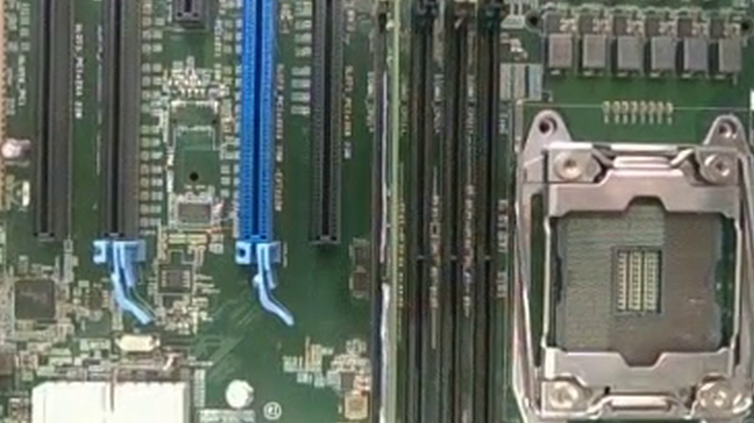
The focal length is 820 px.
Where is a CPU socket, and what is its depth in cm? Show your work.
Pixel: (643, 324)
Opposite edges: (644, 145), (644, 419)
Size in the image = 419 - 145 = 274 px
Actual size ≈ 8.4 cm
Depth = focal length * actual size / size in the image = 820 * 8.4 / 274 = 25.1 cm
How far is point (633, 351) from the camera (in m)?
0.249
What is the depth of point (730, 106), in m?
0.253
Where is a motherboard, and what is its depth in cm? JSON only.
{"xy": [463, 135], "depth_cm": 24.8}
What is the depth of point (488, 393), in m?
0.248
